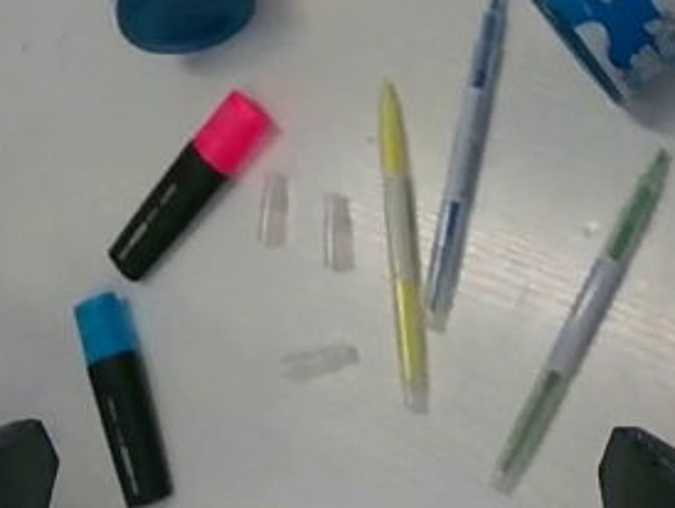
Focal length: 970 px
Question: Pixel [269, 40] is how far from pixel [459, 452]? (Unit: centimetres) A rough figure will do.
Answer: 22 cm

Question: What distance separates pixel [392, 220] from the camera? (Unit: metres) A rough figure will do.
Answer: 0.42 m

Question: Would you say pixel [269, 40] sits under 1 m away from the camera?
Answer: Yep

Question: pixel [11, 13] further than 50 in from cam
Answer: Nope

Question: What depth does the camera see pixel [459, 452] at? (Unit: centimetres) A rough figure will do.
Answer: 39 cm

